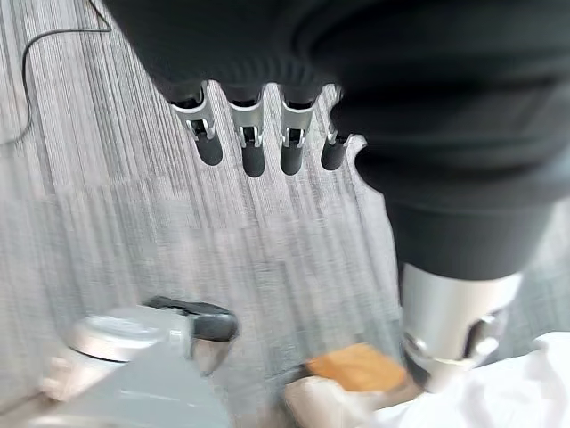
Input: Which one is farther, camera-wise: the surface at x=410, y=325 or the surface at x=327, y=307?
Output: the surface at x=327, y=307
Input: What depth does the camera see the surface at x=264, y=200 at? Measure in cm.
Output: 68.2 cm
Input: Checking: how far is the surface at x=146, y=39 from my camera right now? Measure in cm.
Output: 7.3 cm
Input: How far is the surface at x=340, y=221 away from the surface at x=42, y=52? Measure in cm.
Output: 80.7 cm
